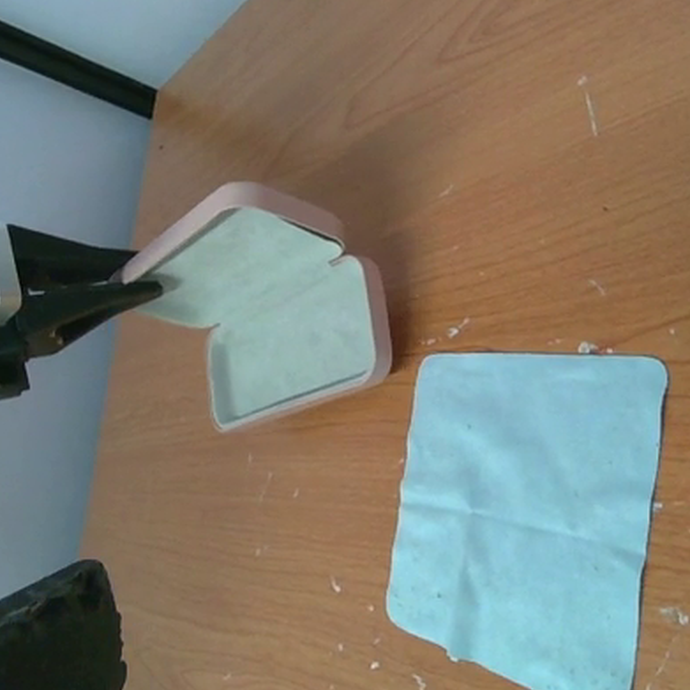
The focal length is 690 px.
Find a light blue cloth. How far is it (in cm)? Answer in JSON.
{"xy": [526, 489], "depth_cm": 28.8}
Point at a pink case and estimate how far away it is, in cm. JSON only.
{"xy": [232, 198], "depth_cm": 31.7}
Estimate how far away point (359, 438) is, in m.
0.38
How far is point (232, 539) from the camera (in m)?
0.47
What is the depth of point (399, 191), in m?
0.40
